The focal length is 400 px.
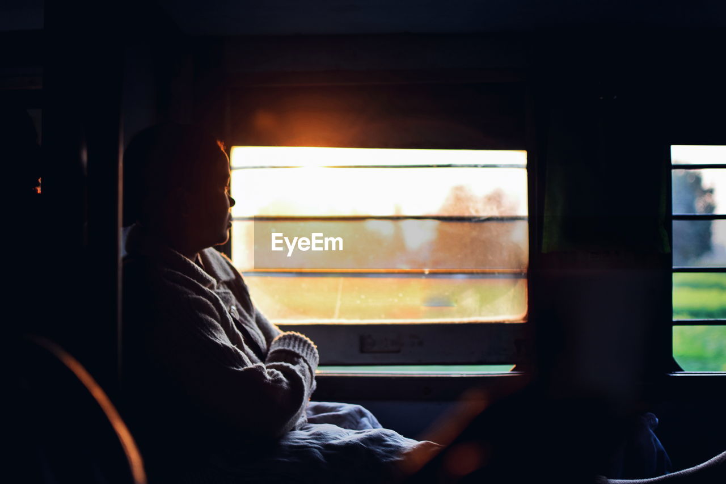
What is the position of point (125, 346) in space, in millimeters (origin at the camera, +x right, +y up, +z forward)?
(-490, -217, 836)

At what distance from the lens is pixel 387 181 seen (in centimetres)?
212

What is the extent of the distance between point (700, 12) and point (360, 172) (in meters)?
1.68

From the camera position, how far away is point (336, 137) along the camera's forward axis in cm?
208

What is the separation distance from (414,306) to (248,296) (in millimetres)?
1030

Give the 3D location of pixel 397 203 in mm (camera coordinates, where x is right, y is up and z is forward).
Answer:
(179, 199, 2115)

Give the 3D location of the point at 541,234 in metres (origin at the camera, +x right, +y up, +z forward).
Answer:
(0.90, 0.04, 2.04)

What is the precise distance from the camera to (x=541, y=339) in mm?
2027

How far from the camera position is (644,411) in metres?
0.99

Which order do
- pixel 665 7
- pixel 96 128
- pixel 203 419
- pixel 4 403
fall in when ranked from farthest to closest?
pixel 665 7 > pixel 203 419 > pixel 96 128 > pixel 4 403

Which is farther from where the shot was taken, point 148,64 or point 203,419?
point 148,64

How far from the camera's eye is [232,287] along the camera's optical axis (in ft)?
4.34

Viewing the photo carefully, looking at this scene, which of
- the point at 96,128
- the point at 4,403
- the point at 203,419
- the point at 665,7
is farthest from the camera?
the point at 665,7

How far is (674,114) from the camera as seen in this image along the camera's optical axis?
2031 mm

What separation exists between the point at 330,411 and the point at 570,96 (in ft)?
5.90

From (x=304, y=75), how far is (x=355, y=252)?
0.94 m

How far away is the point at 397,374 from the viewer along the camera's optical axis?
2045 millimetres

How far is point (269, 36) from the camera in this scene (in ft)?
6.64

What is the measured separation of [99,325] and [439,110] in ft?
6.08

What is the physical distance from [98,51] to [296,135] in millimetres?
1515

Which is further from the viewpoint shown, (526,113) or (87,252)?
(526,113)

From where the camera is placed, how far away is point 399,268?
83.1 inches
